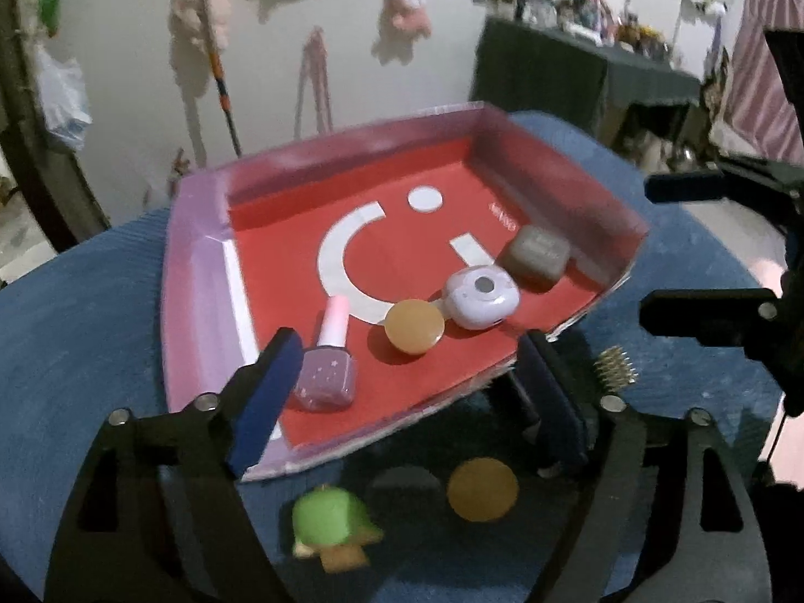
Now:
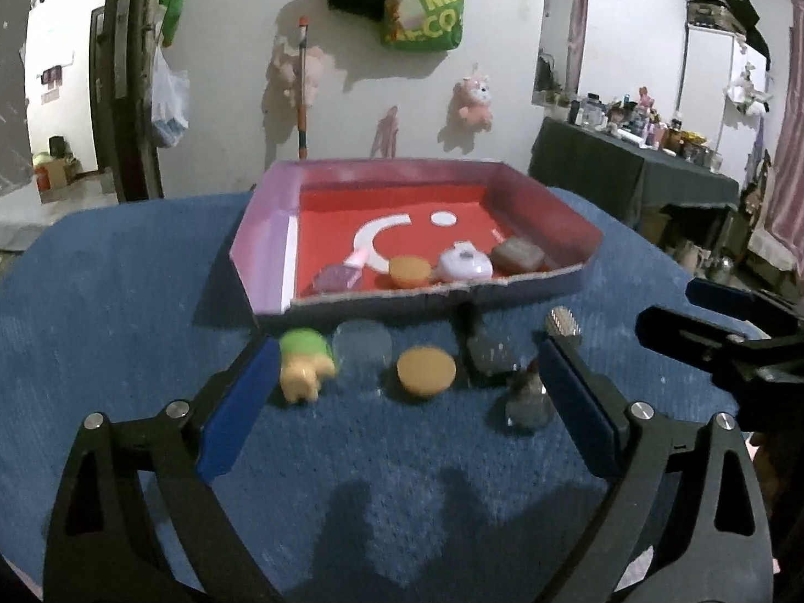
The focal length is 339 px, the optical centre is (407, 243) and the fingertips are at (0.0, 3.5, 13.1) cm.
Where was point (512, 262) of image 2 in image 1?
[536, 271]
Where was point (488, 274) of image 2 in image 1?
[514, 302]
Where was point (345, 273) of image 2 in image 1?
[332, 365]
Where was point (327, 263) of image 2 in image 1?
[298, 329]
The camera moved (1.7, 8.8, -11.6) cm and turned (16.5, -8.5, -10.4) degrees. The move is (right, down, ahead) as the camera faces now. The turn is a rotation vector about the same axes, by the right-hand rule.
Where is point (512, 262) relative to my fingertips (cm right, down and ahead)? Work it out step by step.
Same point in image 1: (536, 271)
Lens distortion: small
With the camera's turn undone = (536, 271) rotated by (-16.5, 8.5, 10.4) degrees = (593, 413)
Shift in y = 413 - 262 = 151 px
Pixels from centre = 413 - 243 = 170 px
Depth = (focal length · move down - pixels from centre · move ahead) / shift = (339 · 8.8 - 170 · (-11.6)) / 151 = (2983.2 - (-1972)) / 151 = 4955.2 / 151 = 32.8 cm
Right of the camera ≈ 10.5 cm
Down from the camera ≈ 1.9 cm
From the fingertips = (right, down, depth) - fingertips = (10.5, 1.9, 32.8) - (0.0, 3.5, 13.1) = (10.5, -1.6, 19.7) cm
Would the fingertips close on that exact spot? no
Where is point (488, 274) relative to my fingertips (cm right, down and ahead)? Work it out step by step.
Same point in image 1: (514, 302)
Lens distortion: small
With the camera's turn undone = (514, 302) rotated by (-16.5, 8.5, 10.4) degrees = (564, 446)
Shift in y = 446 - 274 = 172 px
Pixels from centre = 446 - 243 = 203 px
Depth = (focal length · move down - pixels from centre · move ahead) / shift = (339 · 8.8 - 203 · (-11.6)) / 172 = (2983.2 - (-2354.8)) / 172 = 5338 / 172 = 31.0 cm
Right of the camera ≈ 7.6 cm
Down from the camera ≈ 2.9 cm
From the fingertips = (right, down, depth) - fingertips = (7.6, 2.9, 31.0) - (0.0, 3.5, 13.1) = (7.6, -0.6, 17.9) cm
Would the fingertips close on that exact spot? no
